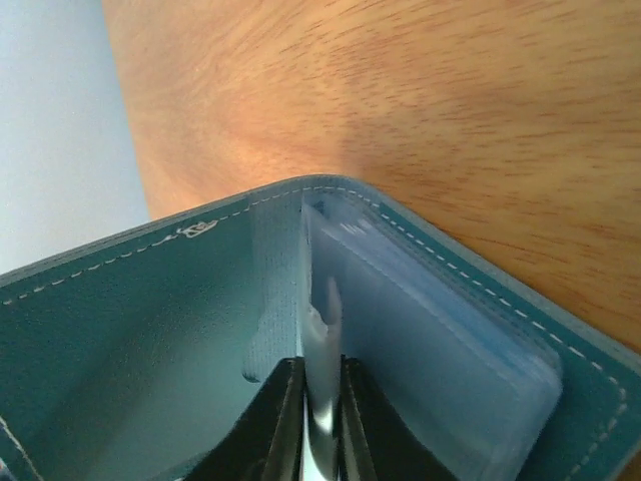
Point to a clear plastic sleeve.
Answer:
(327,311)

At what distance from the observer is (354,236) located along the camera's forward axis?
86 mm

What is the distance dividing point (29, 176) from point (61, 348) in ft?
1.653

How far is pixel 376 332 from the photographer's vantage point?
8.4 cm

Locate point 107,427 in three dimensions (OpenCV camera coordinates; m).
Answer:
(-0.048, 0.043, 0.089)

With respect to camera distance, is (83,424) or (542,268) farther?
(83,424)

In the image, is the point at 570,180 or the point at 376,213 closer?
the point at 570,180

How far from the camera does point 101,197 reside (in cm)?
51.5

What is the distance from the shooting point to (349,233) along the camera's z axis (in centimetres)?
8.7

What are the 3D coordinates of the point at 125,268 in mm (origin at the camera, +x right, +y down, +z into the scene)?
(-38, 6, 77)

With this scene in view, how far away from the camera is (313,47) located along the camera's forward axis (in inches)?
4.07

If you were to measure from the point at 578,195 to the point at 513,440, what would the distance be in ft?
0.130

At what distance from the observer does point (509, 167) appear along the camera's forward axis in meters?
0.064

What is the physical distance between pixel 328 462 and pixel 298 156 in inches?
3.31

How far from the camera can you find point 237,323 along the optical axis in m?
0.101

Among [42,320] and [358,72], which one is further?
[358,72]

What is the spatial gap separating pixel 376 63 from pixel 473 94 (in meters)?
0.026

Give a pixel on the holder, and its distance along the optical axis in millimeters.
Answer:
(121, 330), 81 millimeters

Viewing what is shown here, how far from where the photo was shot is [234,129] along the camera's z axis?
0.166 meters
